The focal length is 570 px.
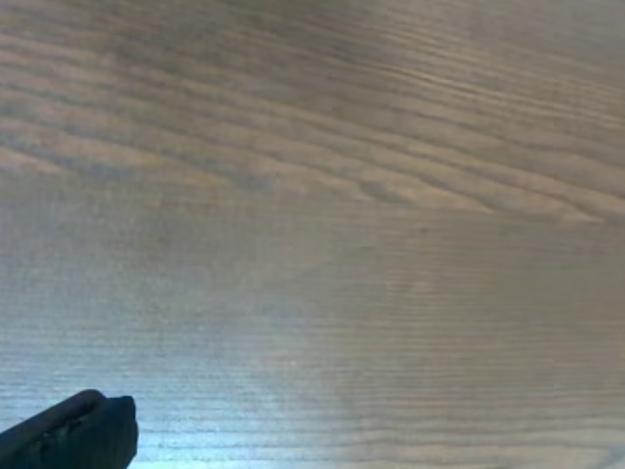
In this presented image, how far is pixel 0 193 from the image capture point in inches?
12.33

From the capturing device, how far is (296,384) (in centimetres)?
35.0

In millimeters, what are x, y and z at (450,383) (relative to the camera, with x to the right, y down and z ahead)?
(95, 102, 379)

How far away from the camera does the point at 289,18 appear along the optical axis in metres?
0.36

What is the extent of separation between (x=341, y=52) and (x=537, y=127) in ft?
0.53

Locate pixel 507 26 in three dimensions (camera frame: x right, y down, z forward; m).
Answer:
(0.146, -0.156, 0.405)

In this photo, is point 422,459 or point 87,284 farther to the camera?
point 422,459

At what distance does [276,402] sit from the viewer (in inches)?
13.66

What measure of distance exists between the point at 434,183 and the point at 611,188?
163 millimetres

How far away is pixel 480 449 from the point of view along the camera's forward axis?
0.38 meters

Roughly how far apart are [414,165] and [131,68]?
0.599 ft

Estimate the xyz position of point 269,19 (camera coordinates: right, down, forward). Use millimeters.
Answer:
(-25, -133, 355)

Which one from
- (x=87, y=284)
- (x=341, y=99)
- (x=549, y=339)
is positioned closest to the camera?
(x=87, y=284)

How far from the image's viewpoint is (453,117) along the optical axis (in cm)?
38.9

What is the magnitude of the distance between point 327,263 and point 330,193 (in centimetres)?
4.4

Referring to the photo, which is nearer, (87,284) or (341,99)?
(87,284)

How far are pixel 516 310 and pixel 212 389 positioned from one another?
0.22 m

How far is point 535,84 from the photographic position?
0.41 metres

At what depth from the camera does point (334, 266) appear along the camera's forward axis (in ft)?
1.18

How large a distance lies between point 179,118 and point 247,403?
17.1 centimetres

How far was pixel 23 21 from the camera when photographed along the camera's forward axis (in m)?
0.32

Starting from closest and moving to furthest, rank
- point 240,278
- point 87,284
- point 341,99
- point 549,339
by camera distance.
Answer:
point 87,284
point 240,278
point 341,99
point 549,339
